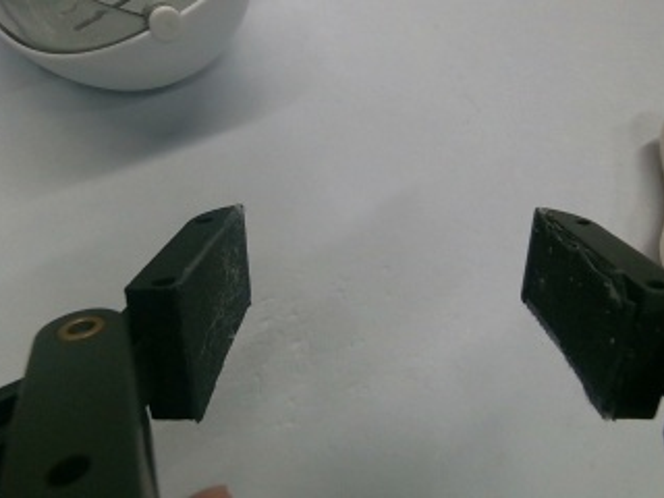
At what distance from the camera does the spot at pixel (100, 376) appear (inches)? Leave out the unit. Answer: 2.5
Say which is nearer to the lens: the spot at pixel (629, 401) or the spot at pixel (177, 65). Answer: spot at pixel (629, 401)
Please tell me the depth of the spot at pixel (175, 44) as seen from the camera. In inches, please. Leave out the unit. Answer: 5.7
From the camera, how far is the spot at pixel (283, 366) (inches)? Leave out the unit. Answer: 5.6
